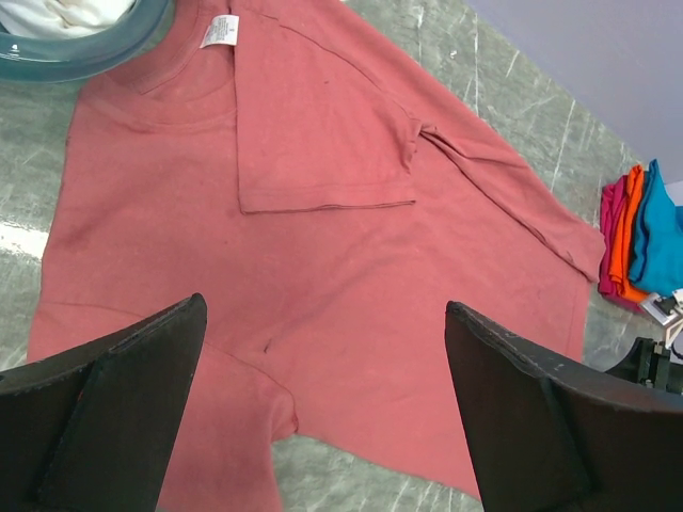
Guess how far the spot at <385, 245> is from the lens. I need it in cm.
42.3 centimetres.
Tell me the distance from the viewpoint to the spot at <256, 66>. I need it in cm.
37.0 centimetres.
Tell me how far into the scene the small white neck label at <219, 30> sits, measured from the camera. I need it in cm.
34.7 centimetres.
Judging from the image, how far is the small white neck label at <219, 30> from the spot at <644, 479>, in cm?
39.2 centimetres.
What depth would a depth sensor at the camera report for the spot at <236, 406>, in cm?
32.3 centimetres.
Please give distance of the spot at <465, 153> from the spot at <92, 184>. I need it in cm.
39.9 centimetres.
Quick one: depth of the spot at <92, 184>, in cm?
28.9 centimetres.
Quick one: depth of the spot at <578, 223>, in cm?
62.8 centimetres.
